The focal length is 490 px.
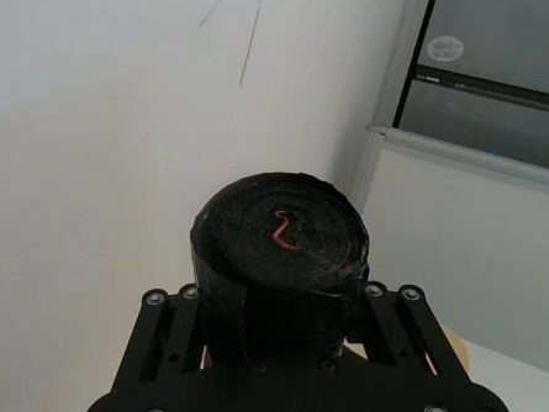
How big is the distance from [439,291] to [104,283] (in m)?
0.782

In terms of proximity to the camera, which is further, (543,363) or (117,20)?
(543,363)

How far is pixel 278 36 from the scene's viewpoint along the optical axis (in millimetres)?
423

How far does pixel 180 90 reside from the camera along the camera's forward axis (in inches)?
11.81

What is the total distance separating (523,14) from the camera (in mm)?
1154

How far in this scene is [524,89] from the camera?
46.95 inches

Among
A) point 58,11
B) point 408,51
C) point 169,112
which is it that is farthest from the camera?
point 408,51

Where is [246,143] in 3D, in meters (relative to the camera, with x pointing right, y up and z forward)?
(-0.026, 0.056, 0.437)

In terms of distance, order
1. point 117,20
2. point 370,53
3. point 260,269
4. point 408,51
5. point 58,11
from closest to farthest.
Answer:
point 260,269 < point 58,11 < point 117,20 < point 370,53 < point 408,51

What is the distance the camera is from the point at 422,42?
1235 millimetres

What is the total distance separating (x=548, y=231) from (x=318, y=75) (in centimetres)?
54.6

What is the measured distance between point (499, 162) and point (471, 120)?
42.8cm

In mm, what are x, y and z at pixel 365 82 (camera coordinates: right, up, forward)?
(172, 233, 919)

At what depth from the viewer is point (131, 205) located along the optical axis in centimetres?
29.0

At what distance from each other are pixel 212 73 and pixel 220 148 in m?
0.071

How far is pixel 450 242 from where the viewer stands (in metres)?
0.913

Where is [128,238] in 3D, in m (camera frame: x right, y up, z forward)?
(-0.090, -0.020, 0.300)

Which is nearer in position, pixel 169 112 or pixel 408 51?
pixel 169 112

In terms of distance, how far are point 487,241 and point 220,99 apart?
70.3 cm

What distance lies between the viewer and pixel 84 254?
0.260m

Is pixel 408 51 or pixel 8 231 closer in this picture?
pixel 8 231

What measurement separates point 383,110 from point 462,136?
267 millimetres

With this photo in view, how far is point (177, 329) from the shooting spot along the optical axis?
14.7 cm
